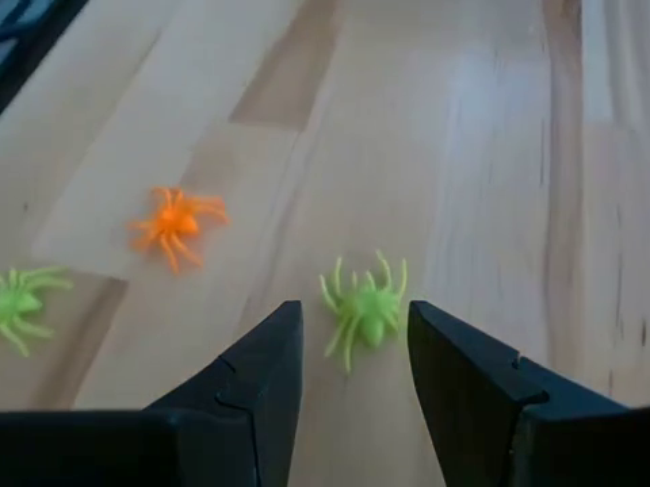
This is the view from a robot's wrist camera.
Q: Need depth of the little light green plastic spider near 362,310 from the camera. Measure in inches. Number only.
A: 4.9
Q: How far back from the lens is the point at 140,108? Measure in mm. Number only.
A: 176
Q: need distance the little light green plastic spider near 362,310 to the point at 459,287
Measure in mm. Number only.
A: 29
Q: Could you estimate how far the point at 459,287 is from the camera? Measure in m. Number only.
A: 0.126
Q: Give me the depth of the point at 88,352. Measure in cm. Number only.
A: 12.9
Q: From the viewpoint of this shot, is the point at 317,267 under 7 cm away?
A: Nope.
